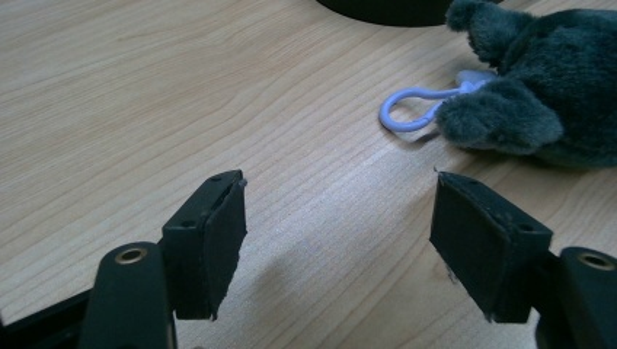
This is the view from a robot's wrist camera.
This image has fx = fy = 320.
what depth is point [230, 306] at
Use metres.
That's 0.112 m.
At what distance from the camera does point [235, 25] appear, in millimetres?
It's about 208 mm away.
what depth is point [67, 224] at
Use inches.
5.2 in or so.
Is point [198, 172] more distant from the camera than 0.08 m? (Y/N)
Y.
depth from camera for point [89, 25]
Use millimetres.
Approximately 216 mm.
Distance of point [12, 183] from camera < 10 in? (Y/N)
Y.
